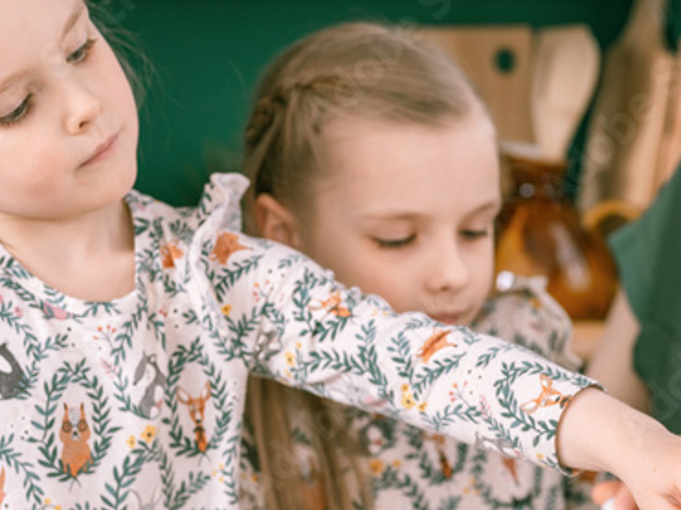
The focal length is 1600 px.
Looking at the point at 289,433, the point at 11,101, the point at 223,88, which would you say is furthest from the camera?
the point at 223,88

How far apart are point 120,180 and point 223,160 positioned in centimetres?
58

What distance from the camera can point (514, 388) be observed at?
1.20 m

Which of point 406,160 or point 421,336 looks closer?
point 421,336

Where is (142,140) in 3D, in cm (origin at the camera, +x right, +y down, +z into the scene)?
(-29, -17, 242)

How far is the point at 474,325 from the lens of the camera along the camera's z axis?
5.34 feet

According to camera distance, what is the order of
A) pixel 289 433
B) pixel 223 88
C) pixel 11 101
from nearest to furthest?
pixel 11 101 → pixel 289 433 → pixel 223 88

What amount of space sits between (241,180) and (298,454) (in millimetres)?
269

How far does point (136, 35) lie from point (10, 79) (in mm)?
1246

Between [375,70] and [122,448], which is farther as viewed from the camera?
[375,70]

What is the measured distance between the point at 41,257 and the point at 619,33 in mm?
1603

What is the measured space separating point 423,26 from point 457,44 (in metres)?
0.07

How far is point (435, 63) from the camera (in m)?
1.63

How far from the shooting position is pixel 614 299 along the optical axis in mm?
2319

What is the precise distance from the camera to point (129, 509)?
135cm

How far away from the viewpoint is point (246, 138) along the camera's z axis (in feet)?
5.70

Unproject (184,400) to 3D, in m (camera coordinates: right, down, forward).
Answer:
(-0.13, 0.13, 1.39)

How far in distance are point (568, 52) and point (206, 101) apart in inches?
23.5

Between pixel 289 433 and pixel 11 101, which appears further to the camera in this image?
pixel 289 433

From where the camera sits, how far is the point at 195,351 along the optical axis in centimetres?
139

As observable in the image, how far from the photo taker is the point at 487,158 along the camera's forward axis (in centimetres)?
157

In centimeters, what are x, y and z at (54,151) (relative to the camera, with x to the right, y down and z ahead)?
(-21, -8, 124)

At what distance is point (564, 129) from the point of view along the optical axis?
2622 millimetres
